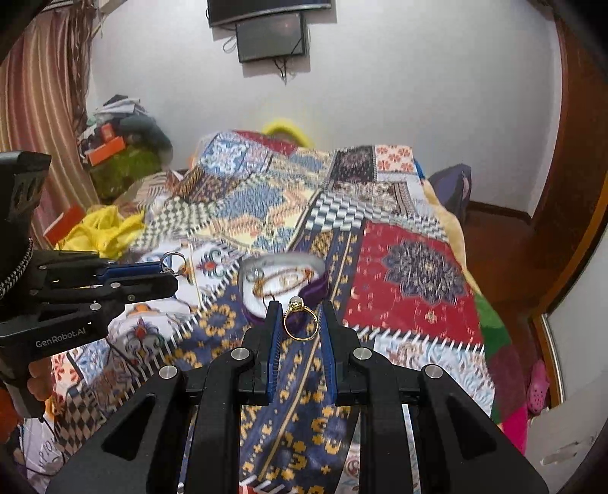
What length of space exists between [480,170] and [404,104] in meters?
0.72

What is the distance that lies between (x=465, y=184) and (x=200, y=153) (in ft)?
4.36

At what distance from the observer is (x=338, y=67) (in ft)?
3.29

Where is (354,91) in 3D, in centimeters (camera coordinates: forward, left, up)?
(108.4, -33.2, 91.6)

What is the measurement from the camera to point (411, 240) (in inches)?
11.87

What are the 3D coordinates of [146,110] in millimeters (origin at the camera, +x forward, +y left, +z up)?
(1286, 1157, 1086)

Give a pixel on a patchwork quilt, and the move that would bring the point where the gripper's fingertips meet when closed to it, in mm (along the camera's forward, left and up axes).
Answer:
(410, 266), offset (130, -137, 18)

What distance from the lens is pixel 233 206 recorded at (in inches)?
16.38

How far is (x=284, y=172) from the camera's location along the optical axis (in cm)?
60.8

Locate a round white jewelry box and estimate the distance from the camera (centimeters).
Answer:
[276, 282], 24.4 centimeters

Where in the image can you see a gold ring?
(300, 322)

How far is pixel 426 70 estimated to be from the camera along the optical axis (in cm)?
87.8

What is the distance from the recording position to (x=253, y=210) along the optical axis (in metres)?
0.38

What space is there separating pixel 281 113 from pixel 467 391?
1.50 metres

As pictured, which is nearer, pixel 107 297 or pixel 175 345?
pixel 107 297

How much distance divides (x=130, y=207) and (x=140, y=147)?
2.553 ft

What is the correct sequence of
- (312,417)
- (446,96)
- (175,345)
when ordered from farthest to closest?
(446,96)
(175,345)
(312,417)

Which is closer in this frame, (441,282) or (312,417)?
(312,417)

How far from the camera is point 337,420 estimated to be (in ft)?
0.46

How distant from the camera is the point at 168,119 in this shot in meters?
1.34
